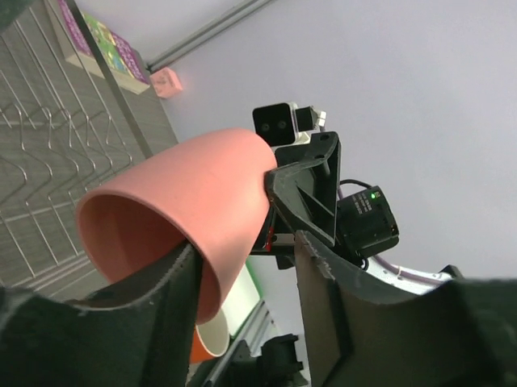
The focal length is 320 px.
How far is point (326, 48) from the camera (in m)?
0.797
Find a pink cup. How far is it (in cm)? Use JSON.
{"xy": [198, 193], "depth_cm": 13.5}
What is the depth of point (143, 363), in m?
0.065
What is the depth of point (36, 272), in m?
0.344
